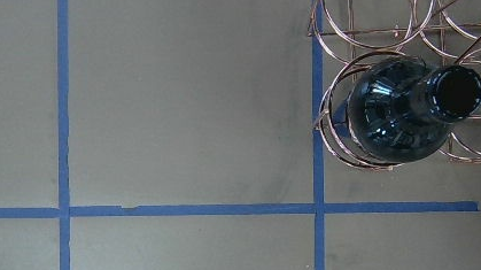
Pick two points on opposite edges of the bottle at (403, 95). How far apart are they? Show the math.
Real size: about 6.7 cm
Opposite edges: (372, 66), (447, 137)
Size in pixels = sqrt((447 - 372)^2 + (137 - 66)^2) = 103 px
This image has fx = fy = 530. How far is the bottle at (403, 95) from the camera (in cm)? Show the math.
Distance = focal length * real size / size in pixels = 530 * 6.7 / 103 = 34.5 cm
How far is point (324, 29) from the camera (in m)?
0.509
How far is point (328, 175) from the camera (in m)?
0.513
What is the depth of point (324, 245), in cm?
51.5
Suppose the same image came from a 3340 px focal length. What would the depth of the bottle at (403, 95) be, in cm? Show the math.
Distance = focal length * real size / size in pixels = 3340 * 6.7 / 103 = 217.3 cm
